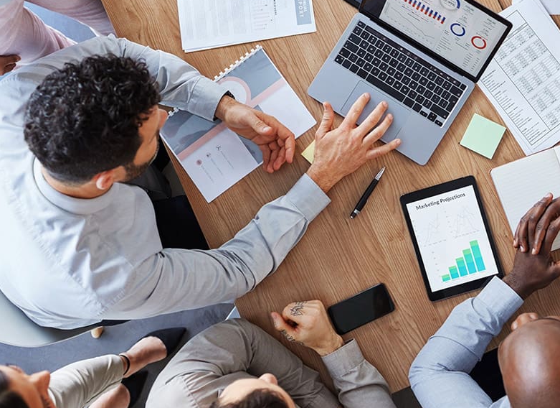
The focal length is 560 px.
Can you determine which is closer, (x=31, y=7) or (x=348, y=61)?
(x=348, y=61)

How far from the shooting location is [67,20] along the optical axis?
93.3 inches

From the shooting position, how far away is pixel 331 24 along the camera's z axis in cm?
142

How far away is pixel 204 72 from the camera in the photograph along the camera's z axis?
1.45 meters

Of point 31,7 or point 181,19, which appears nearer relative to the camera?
point 181,19

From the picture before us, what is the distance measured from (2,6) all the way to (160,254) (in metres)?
0.70

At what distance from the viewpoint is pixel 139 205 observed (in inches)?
54.1

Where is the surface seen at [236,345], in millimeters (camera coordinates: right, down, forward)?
(-104, 345, 1392)

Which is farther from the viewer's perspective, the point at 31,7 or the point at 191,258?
the point at 31,7

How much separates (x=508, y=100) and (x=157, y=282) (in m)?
0.95

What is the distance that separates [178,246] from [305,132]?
60 centimetres

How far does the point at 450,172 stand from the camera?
53.7 inches

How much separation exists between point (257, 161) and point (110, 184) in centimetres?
37

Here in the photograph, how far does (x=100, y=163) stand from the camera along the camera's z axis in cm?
115

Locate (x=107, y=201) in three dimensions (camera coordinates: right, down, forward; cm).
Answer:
(-38, -1, 127)

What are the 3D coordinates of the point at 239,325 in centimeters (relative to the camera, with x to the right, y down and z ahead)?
(-10, 30, 140)

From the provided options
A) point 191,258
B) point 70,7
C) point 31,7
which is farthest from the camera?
point 31,7

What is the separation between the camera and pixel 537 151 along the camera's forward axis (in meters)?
1.35

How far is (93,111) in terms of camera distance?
1.14 meters

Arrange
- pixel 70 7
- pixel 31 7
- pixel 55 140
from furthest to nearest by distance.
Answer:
pixel 31 7 → pixel 70 7 → pixel 55 140

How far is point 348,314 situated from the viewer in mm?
1348

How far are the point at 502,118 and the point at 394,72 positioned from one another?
0.29 metres

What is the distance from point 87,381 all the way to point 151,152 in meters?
0.80
